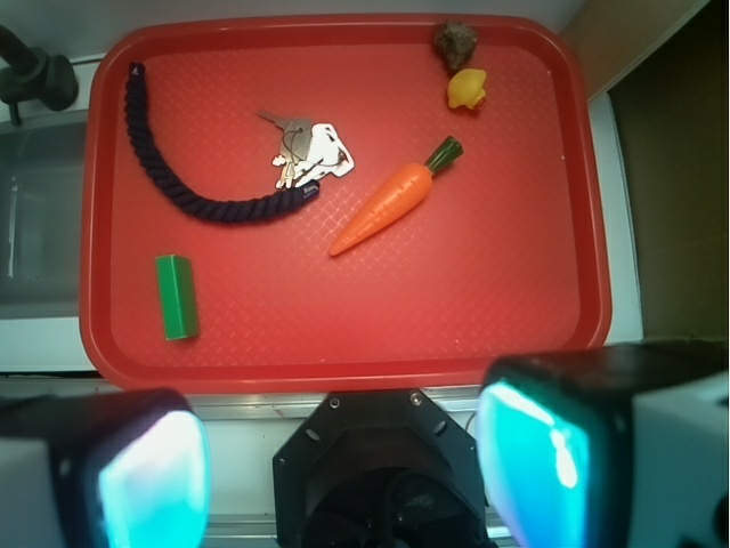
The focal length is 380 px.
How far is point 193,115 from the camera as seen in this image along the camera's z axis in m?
0.300

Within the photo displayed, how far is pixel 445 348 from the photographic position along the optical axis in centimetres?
28.8

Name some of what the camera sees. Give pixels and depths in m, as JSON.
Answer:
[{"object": "green block", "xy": [176, 297], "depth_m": 0.269}]

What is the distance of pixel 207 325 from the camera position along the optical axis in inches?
11.37

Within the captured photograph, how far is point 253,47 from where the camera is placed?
0.304 meters

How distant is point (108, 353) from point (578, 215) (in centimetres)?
38.3

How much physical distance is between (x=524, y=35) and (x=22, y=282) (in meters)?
0.468

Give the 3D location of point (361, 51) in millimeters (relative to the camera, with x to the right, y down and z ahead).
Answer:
(12, -189, 305)

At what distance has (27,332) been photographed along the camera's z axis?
293 millimetres

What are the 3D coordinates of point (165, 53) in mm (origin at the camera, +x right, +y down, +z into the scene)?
(-152, -191, 302)

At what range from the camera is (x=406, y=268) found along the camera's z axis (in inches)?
11.53

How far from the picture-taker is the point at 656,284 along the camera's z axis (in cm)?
28.3

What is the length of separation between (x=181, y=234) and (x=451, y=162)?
222mm

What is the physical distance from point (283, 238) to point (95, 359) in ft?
0.550

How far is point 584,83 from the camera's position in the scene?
0.962ft
